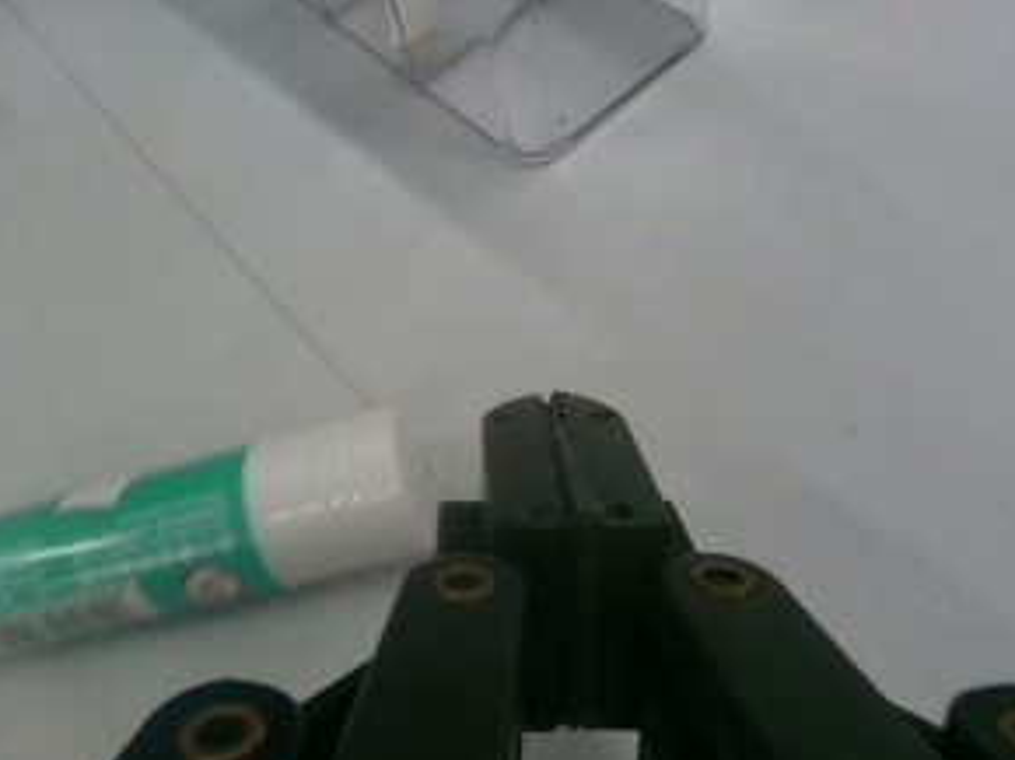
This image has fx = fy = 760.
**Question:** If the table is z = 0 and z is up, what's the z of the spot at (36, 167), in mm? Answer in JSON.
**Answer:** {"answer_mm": 0}

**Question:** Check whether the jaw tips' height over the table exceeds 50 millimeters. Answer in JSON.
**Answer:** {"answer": false}

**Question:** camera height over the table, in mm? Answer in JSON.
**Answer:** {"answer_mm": 132}

